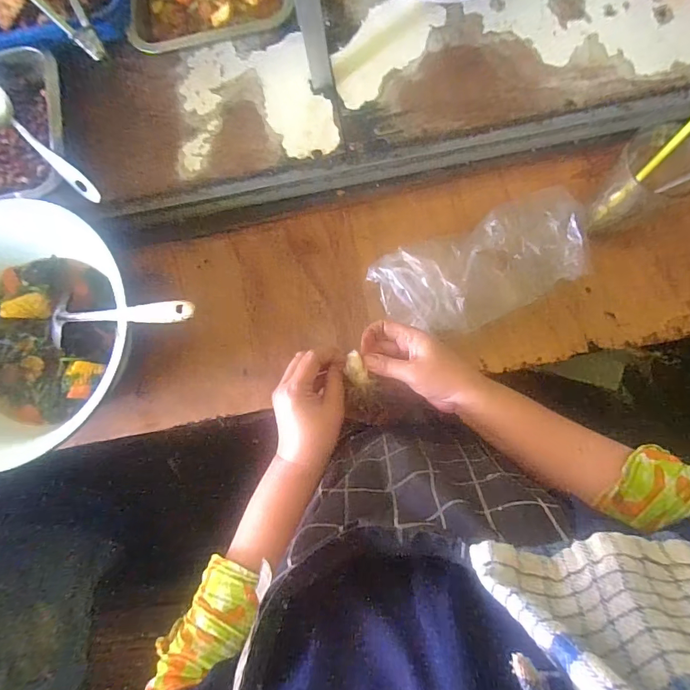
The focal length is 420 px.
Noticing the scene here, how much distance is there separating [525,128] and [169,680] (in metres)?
0.639

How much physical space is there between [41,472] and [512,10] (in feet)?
2.408

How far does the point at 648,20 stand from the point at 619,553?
609 mm

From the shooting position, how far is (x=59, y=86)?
1.648 feet

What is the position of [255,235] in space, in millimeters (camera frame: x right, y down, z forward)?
(-114, -141, 540)

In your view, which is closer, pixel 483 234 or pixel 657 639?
pixel 657 639

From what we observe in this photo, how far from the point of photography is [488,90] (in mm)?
487

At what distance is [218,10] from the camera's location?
1.678 ft

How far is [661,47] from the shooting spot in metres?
0.479

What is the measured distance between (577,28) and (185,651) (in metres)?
0.758

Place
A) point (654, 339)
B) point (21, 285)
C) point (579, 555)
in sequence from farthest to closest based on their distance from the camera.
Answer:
1. point (21, 285)
2. point (654, 339)
3. point (579, 555)

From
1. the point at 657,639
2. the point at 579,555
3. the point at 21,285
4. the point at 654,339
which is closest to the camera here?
the point at 657,639

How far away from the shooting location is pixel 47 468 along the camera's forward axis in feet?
1.378

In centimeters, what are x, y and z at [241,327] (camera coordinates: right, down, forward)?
(-12.9, -2.4, 53.3)

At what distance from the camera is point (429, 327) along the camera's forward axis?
0.466m

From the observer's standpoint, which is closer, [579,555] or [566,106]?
[579,555]

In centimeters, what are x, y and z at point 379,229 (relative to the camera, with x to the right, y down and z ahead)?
(4.5, -14.8, 52.9)

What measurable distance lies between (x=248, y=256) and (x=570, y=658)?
498 millimetres

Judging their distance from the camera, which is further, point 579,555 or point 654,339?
point 654,339

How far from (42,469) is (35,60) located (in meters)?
0.475

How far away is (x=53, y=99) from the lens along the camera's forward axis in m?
0.502

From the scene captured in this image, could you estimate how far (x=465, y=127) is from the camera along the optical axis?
19.08 inches

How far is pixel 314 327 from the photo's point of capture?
1.723 ft
